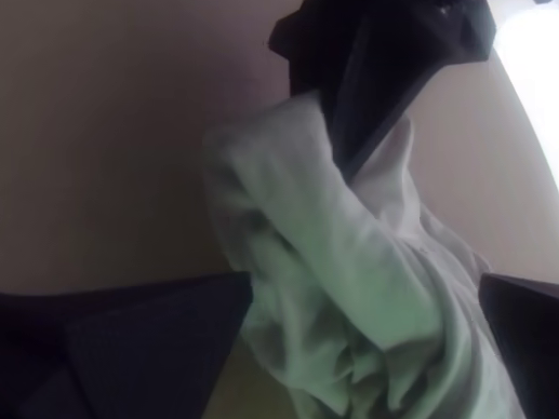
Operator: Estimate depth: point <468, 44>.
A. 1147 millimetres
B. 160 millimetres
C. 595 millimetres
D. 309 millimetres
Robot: B
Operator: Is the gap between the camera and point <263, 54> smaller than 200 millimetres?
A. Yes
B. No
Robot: B
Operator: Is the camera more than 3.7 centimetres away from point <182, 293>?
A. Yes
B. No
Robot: A
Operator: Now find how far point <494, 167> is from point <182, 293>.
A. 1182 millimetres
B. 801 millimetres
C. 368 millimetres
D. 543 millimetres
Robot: C
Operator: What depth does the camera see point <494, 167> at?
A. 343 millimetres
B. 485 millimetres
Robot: A
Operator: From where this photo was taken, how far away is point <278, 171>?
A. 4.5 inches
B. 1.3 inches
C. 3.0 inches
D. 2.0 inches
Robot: A
